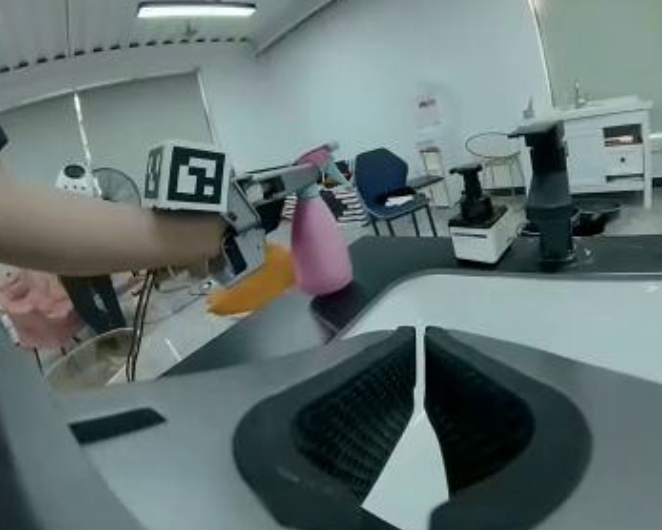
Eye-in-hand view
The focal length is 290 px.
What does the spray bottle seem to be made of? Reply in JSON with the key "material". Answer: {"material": "plastic"}
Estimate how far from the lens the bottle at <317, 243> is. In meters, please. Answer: About 0.43 meters.
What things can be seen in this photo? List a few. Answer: Spray bottle, arm, marker cube, chairs, fan, sink cabinet
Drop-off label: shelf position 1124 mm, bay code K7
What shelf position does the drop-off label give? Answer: The label gives a shelf position of 1124 mm.
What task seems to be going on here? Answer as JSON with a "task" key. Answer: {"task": "holding a spray bottle with a hand-held gripper, to pick it up or put it down"}
